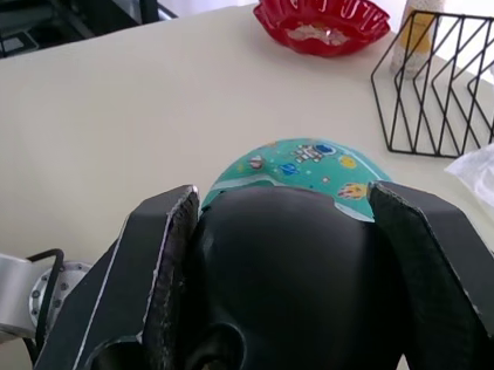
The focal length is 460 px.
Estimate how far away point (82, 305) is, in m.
0.06
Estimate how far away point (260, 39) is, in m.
0.84
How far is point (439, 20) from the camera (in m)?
0.58
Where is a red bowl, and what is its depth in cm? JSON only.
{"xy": [321, 21], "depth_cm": 89.9}
